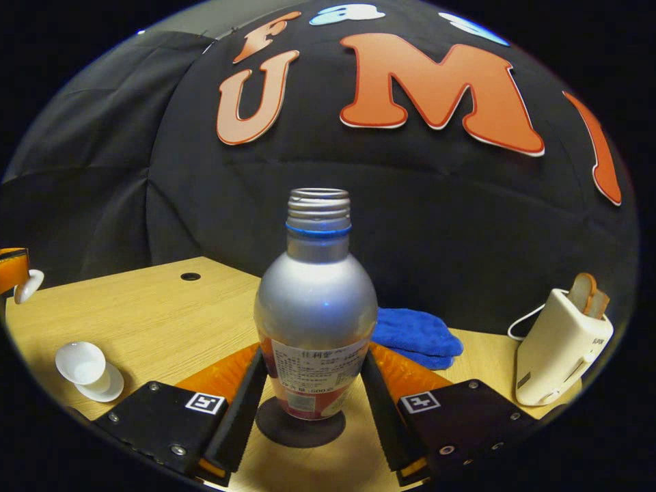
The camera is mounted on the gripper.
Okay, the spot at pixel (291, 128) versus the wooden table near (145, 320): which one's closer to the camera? wooden table near (145, 320)
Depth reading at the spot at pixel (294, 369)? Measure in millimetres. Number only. 87
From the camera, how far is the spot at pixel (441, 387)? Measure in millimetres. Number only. 76
